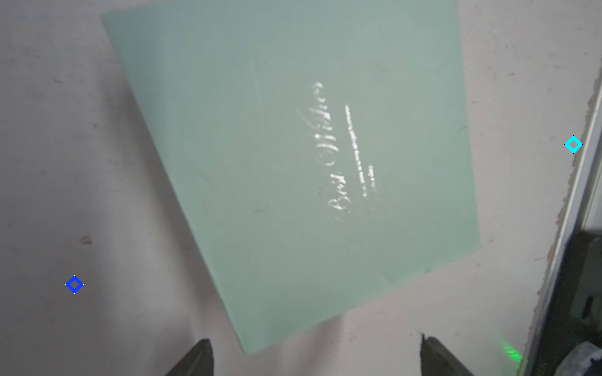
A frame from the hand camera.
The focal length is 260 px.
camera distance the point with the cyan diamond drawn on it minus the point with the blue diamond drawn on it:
58 mm
